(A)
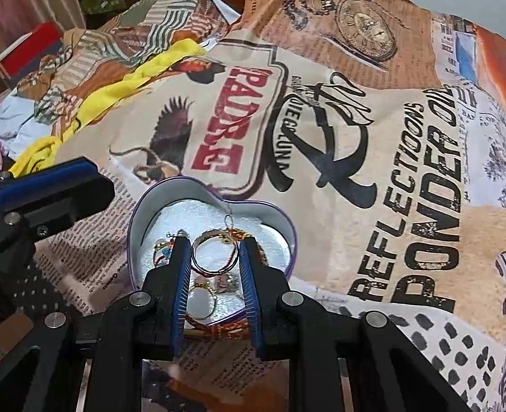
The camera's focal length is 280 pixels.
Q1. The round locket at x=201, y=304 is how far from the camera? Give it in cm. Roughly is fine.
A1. 14 centimeters

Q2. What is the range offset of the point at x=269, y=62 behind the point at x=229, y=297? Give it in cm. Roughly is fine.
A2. 24 centimeters

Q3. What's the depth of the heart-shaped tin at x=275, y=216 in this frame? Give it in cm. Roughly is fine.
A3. 16 centimeters

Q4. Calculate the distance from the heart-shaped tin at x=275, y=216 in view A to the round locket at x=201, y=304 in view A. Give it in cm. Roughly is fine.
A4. 7 centimeters

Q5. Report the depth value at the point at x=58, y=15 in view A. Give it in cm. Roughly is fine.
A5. 102 centimeters

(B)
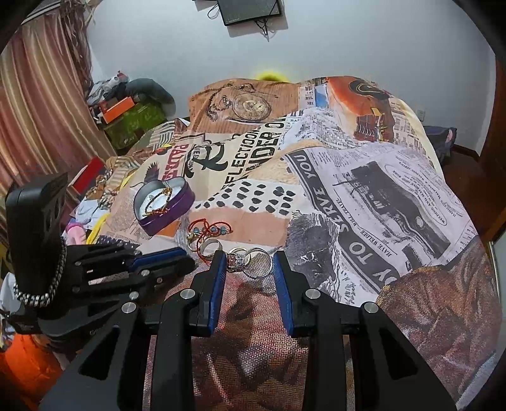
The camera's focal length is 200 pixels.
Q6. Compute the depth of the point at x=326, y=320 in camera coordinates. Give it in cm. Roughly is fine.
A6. 6 centimeters

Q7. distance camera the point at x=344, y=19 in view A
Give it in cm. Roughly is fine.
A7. 37 centimeters

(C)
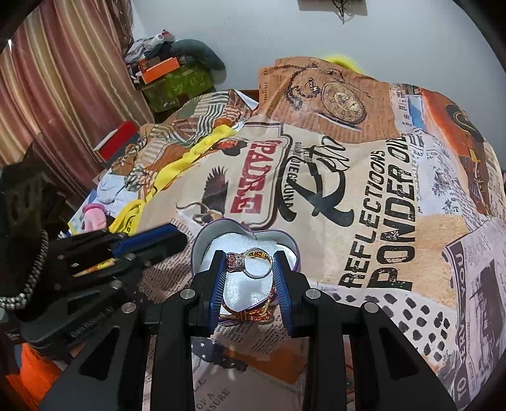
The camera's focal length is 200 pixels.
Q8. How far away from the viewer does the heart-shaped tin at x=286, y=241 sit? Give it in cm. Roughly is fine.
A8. 17 centimeters

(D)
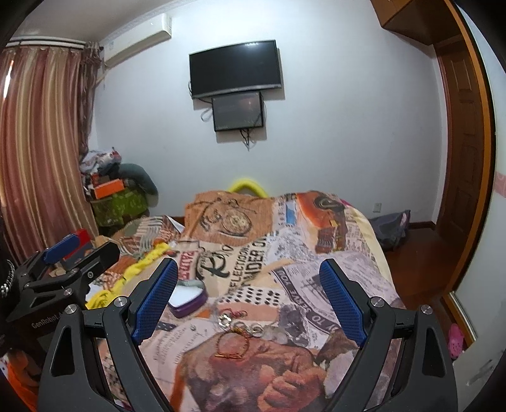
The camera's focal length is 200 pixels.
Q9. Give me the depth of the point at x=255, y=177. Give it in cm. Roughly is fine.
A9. 164 centimeters

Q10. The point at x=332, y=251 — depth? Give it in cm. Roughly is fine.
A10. 55 centimeters

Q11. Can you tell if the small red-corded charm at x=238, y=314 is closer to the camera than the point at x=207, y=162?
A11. yes

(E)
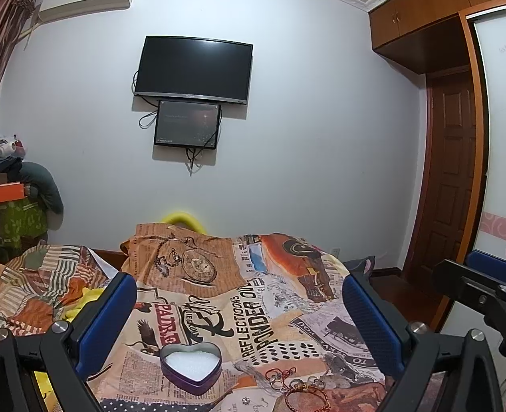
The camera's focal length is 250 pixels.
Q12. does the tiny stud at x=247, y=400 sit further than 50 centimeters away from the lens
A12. no

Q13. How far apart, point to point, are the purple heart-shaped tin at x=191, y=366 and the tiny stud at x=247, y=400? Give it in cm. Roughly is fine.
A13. 11 centimeters

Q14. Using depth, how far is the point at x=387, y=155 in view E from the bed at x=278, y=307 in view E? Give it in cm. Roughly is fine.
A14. 188 centimeters

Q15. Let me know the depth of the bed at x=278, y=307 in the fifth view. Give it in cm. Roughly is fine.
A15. 53 centimeters

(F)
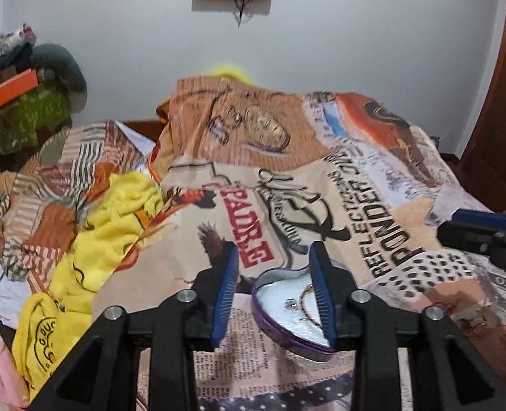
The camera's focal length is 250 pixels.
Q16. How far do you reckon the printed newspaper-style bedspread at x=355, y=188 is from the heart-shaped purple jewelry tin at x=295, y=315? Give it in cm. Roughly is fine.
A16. 25 centimeters

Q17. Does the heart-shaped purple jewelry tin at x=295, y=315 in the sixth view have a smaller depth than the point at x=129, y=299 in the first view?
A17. no

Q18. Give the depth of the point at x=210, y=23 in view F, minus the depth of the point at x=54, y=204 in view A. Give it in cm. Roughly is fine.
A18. 96 centimeters

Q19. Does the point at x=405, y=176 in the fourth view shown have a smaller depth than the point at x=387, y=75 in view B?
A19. no

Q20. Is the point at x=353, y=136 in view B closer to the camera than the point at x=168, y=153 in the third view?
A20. yes

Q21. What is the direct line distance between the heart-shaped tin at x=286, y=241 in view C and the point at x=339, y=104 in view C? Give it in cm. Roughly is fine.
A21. 41 centimeters

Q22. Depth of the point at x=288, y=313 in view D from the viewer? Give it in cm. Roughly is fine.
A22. 30 centimeters

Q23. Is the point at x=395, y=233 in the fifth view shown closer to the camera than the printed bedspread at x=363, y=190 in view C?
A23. no

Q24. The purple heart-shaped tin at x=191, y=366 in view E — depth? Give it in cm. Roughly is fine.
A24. 31 centimeters

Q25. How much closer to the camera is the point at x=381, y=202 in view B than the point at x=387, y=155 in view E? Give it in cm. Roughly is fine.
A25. 169 centimeters

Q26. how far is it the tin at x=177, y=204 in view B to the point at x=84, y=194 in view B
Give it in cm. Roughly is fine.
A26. 115 centimeters

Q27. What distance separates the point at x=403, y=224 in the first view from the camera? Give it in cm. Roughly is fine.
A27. 18 centimeters

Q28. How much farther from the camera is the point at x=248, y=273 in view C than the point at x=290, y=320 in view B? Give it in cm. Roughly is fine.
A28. 10 centimeters

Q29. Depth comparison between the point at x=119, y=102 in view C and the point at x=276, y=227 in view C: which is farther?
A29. the point at x=119, y=102 in view C

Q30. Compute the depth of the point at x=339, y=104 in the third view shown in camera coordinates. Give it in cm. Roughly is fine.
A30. 39 centimeters

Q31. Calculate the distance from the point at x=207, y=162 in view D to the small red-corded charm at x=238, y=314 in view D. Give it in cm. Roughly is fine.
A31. 150 centimeters

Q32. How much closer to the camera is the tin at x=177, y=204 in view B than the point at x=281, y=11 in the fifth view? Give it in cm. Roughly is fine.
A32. 118 centimeters

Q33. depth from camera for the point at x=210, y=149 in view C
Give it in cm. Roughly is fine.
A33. 30 centimeters

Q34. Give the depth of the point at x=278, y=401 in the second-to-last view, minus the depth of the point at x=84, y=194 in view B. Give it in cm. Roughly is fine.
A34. -68 centimeters

